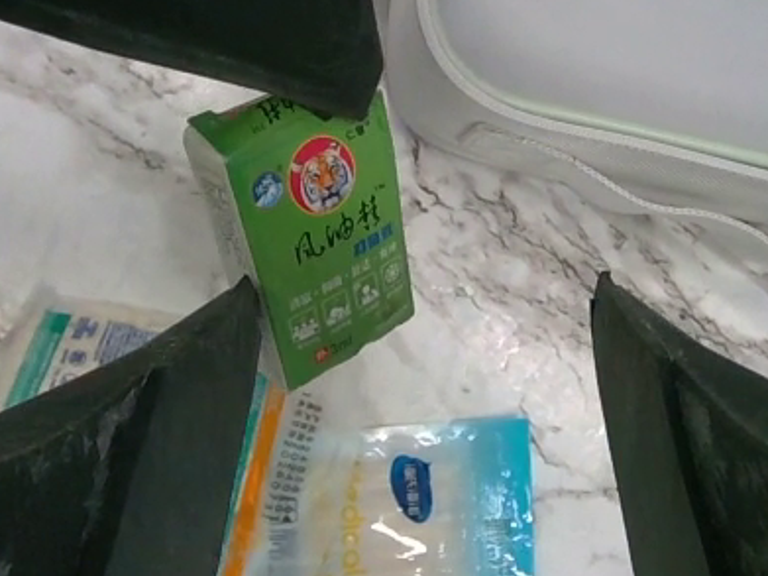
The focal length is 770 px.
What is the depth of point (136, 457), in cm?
9.1
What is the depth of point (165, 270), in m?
0.283
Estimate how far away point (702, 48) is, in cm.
32.5
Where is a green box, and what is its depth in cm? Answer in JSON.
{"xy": [323, 229], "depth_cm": 14.6}
